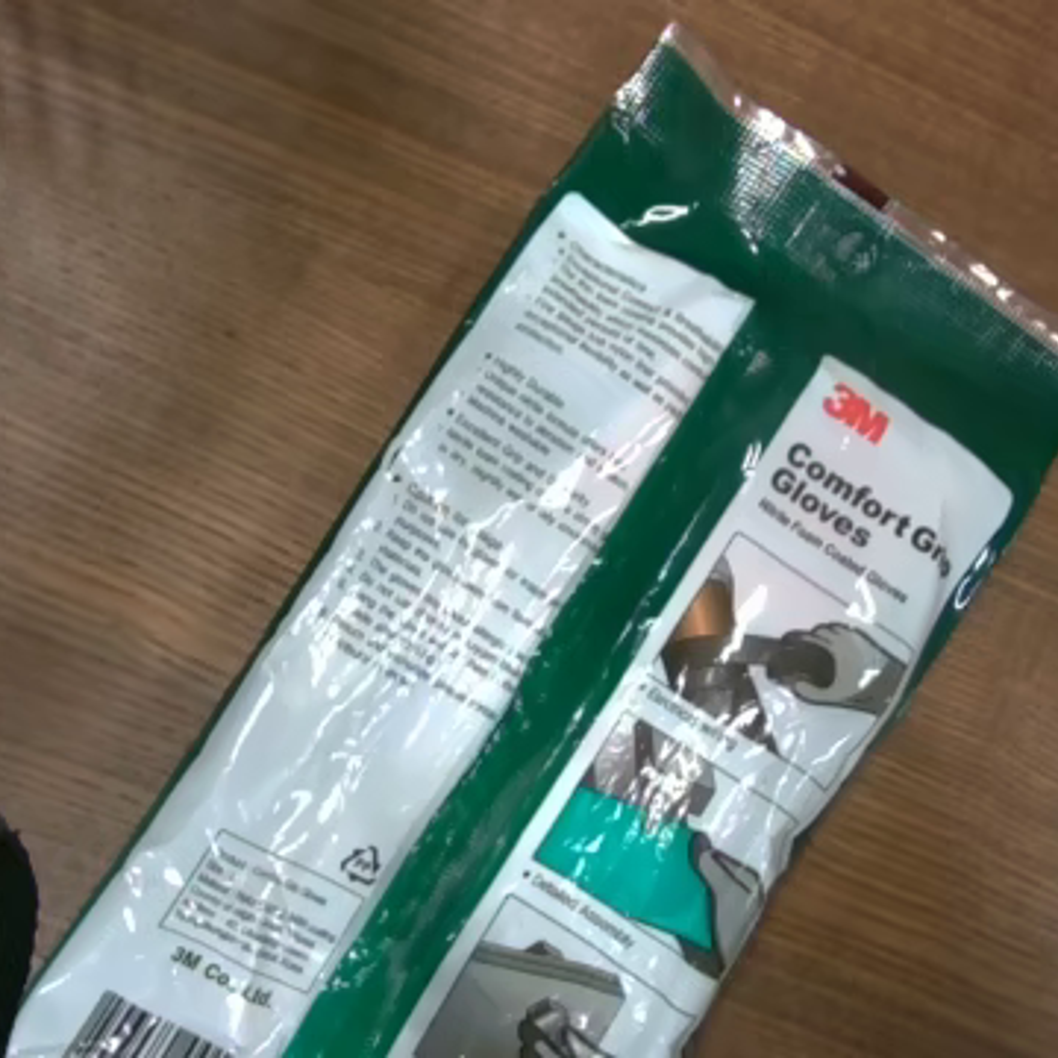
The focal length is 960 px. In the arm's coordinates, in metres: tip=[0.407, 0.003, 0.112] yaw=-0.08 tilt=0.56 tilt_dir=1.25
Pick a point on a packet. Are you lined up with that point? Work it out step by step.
Packet: at (601, 677)
Going straight down, the gripper lands at: (490, 730)
Offset right in the image ~ 0.024 m
Offset up in the image ~ 0.012 m
Image right, in the arm's axes = (cos(yaw), sin(yaw)) = (cos(-0.08), sin(-0.08)) = (0.997, -0.080)
Image up, in the arm's axes = (-sin(yaw), cos(yaw)) = (0.080, 0.997)
Move = offset right * image right + offset up * image up = 0.024 * (0.997, -0.080) + 0.012 * (0.080, 0.997) = (0.025, 0.010) m
New position = tip + move = (0.407, 0.003) + (0.025, 0.010) = (0.432, 0.013) m
Length of the move = sqrt(0.025**2 + 0.010**2) = 0.027 m
Lined up (within 0.02 m)? 0.027 >= 0.02, so no
